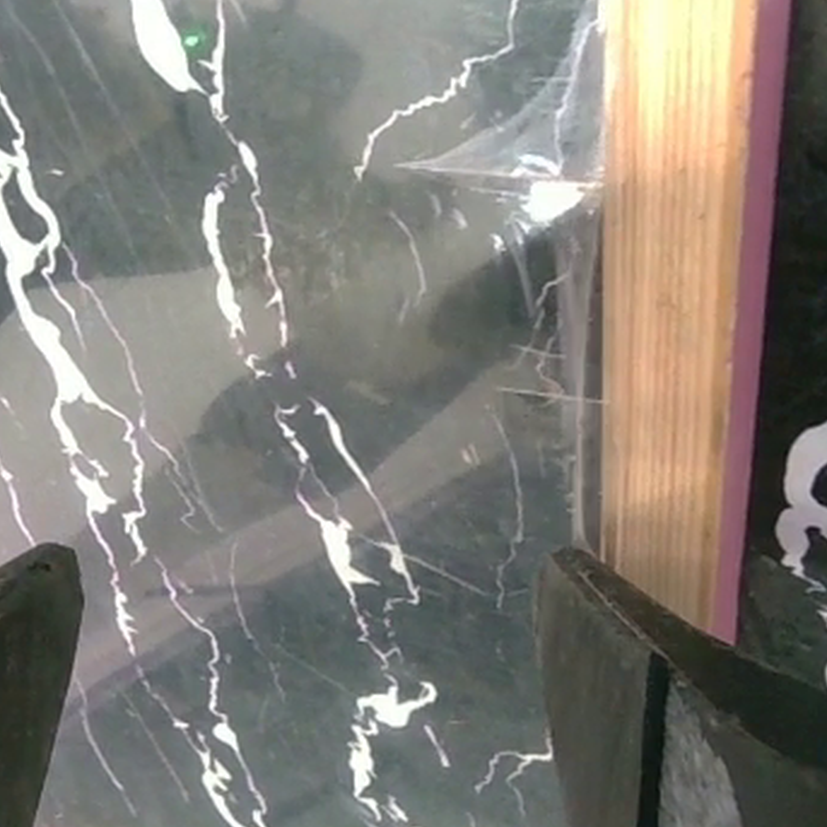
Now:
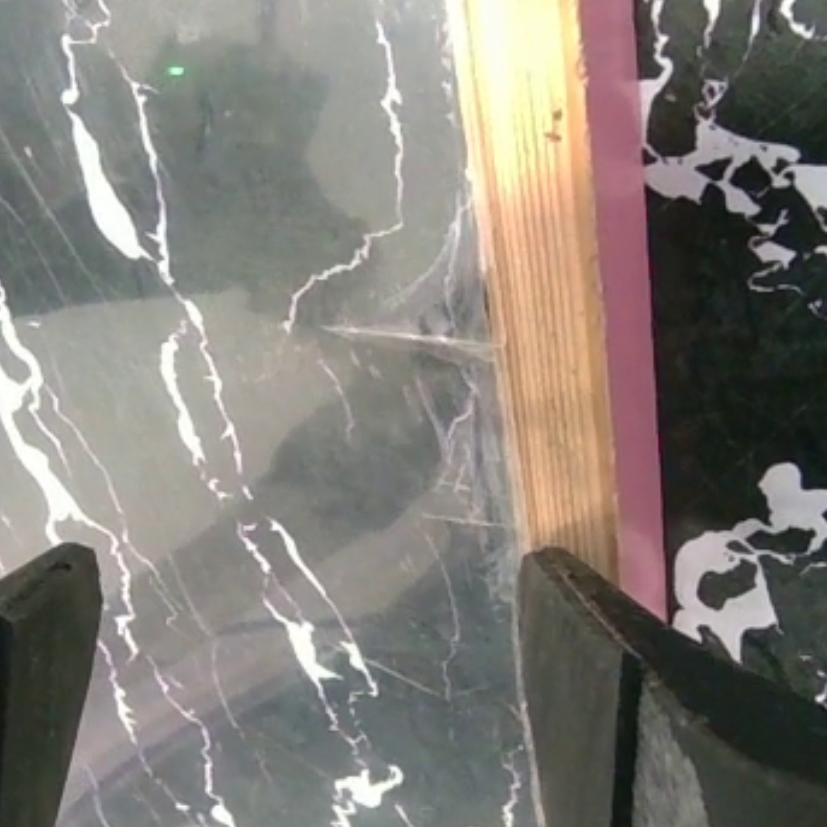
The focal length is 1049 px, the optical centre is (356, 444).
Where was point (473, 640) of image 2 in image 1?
[538, 533]
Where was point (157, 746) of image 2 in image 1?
[155, 651]
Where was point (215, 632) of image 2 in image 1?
[236, 531]
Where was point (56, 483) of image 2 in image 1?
[67, 359]
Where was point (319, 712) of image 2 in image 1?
[348, 622]
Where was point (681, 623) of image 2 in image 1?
[783, 530]
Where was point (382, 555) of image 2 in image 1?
[440, 437]
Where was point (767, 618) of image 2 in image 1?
out of view
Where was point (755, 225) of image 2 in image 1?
out of view
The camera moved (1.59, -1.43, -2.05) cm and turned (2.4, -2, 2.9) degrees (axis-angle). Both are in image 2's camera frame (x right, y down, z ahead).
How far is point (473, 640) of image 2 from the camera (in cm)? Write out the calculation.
Match in image 1: (538, 533)
Lens distortion: small
Corrected for the turn = (538, 533) rotated by (-2.4, 2, -2.9) degrees = (582, 568)
Shift in x = 582 − 473 = 109 px
Pixels from centre = 582 − 356 = 226 px
Depth = (focal length × move right − pixels from centre × move ahead) / shift = (1049 × 1.59 − 226 × (-2.05)) / 109 = (1667.91 − (-463.3)) / 109 = 2131.21 / 109 = 19.6 cm
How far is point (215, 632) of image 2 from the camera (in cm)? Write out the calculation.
Match in image 1: (236, 531)
Lens distortion: small
Corrected for the turn = (236, 531) rotated by (-2.4, 2, -2.9) degrees = (278, 580)
Shift in x = 278 − 215 = 63 px
Pixels from centre = 278 − 356 = -78 px
Depth = (focal length × move right − pixels from centre × move ahead) / shift = (1049 × 1.59 − (-78) × (-2.05)) / 63 = (1667.91 − 159.9) / 63 = 1508.01 / 63 = 23.9 cm
